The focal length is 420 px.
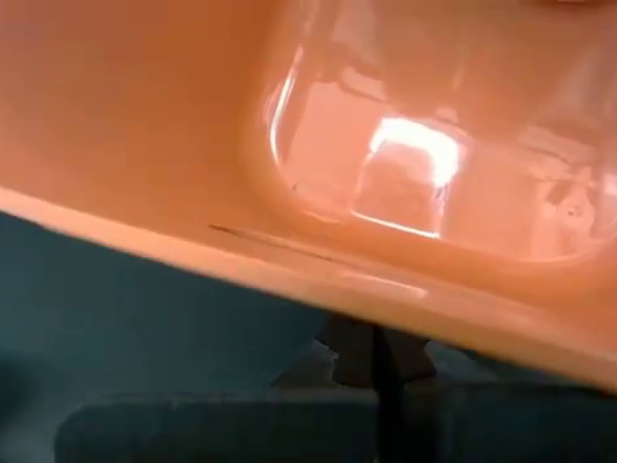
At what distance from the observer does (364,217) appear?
0.160m

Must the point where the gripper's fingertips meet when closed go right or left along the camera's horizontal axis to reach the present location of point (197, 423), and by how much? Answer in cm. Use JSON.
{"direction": "left", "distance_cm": 2.2}

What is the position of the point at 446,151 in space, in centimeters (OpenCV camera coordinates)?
(5.3, -3.1, 15.7)

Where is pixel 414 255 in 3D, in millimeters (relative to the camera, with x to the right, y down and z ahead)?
(40, 9, 154)

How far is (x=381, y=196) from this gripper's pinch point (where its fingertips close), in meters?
0.063

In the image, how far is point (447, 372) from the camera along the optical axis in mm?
63

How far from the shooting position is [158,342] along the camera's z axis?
0.579 ft

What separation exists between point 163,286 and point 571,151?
0.559ft

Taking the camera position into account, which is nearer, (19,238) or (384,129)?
(384,129)

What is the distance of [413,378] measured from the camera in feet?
0.205

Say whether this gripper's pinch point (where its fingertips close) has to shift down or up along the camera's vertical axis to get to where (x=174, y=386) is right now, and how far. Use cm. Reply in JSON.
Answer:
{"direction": "down", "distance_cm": 4.5}

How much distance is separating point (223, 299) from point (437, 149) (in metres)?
0.105

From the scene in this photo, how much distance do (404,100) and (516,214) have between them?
60 millimetres

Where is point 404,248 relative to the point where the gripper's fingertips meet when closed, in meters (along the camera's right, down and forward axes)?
(0.023, -0.013, 0.046)

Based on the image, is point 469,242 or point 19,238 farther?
point 19,238

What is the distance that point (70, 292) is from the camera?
191 mm

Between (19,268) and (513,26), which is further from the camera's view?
(19,268)

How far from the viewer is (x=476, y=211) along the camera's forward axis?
0.153 metres

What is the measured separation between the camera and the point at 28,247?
0.200 metres

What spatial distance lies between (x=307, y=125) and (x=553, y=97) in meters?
0.093

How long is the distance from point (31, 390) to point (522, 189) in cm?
22.5

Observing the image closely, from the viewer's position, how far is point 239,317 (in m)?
0.171

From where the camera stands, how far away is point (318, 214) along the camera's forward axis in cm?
16.3

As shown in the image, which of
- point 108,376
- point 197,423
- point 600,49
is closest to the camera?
point 197,423

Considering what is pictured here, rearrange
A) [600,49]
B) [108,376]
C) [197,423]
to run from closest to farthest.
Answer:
[197,423]
[600,49]
[108,376]

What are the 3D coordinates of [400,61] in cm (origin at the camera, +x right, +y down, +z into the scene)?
(3.6, -6.7, 16.3)

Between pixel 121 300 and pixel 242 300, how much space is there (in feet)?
0.184
